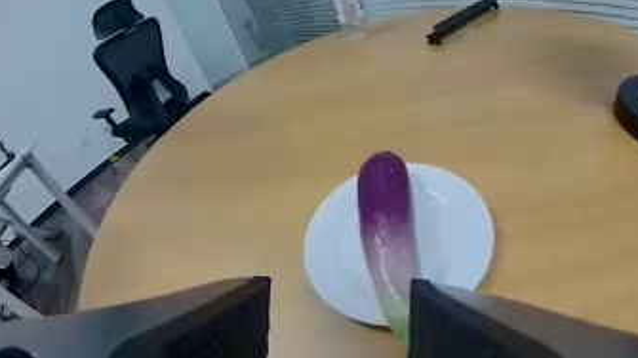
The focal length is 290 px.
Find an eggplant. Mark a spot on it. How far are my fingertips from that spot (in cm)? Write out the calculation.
Where the fingertips would meet: pixel (328, 278), depth: about 10.7 cm
Eggplant: pixel (385, 189), depth: about 22.1 cm
Ahead = object depth - fingertip depth = 22.1 - 10.7 = 11.4 cm
Right of the fingertips: about 3.7 cm
Down from the fingertips: about -1.7 cm
Total distance = sqrt(ahead^2 + right^2 + down^2) = sqrt(11.4^2 + 3.7^2 + (-1.7)^2) = 12.1 cm
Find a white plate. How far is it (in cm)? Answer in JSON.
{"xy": [452, 219], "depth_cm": 22.4}
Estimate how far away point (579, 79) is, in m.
0.33
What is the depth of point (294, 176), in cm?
34.4
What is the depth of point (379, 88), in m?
0.46
